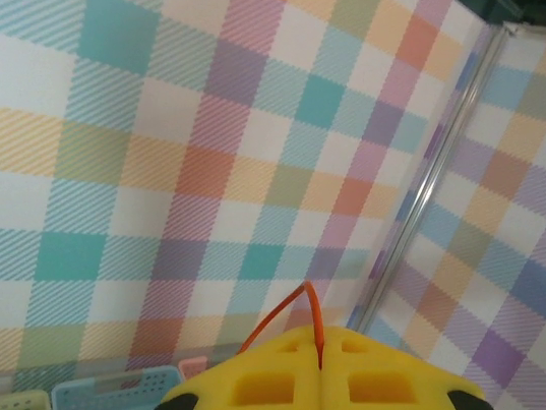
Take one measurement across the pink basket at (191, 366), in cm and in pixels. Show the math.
True span ~ 5.5 cm
Edges: (180, 372), (206, 359)
Apparent span = sqrt((206 - 180)**2 + (372 - 359)**2) = 29 px
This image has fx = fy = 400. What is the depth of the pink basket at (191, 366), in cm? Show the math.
Distance = focal length * true span / apparent span = 400 * 5.5 / 29 = 75.9 cm
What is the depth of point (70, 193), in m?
0.585
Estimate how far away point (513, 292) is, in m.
0.827
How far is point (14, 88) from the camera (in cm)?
49.7
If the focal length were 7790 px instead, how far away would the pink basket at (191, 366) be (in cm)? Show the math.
Distance = focal length * true span / apparent span = 7790 * 5.5 / 29 = 1477.4 cm
